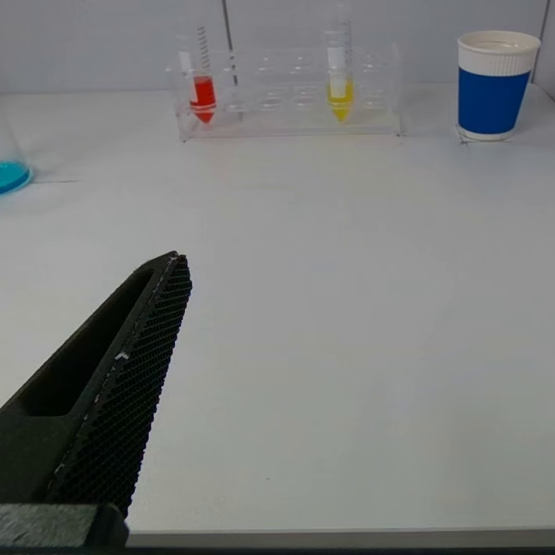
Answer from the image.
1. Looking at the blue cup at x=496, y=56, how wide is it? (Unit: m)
Maybe 0.06 meters.
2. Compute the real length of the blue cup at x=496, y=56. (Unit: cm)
Estimated 11 centimeters.
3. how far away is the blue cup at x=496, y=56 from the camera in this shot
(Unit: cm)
Around 46 centimeters.
